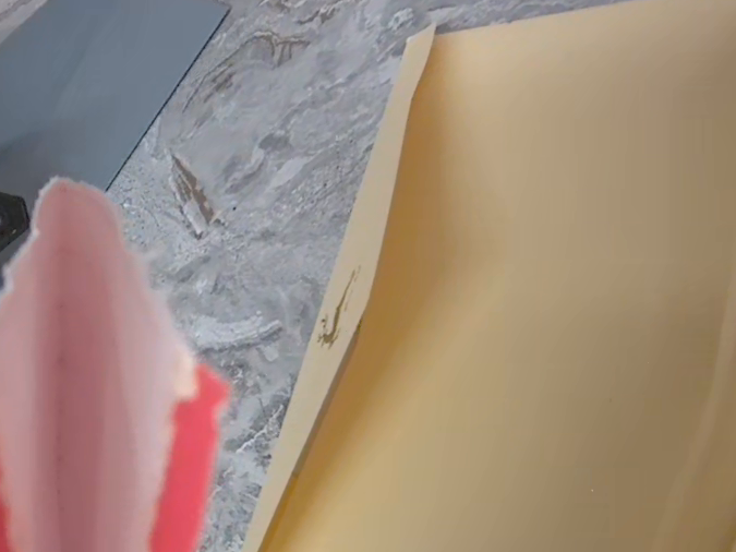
### How far would I have to move to get from pixel [583, 174] to pixel [300, 540] in a straight line? (in meters)
Close to 0.134 meters.

### How far would I have to move to get from pixel [100, 44] to pixel [650, 278] in a straight line? (in meters)
Close to 0.322 meters.

### How far would I have to move to get from pixel [534, 441] to pixel [209, 111] in a straight line? (in meters)
Close to 0.207 meters.

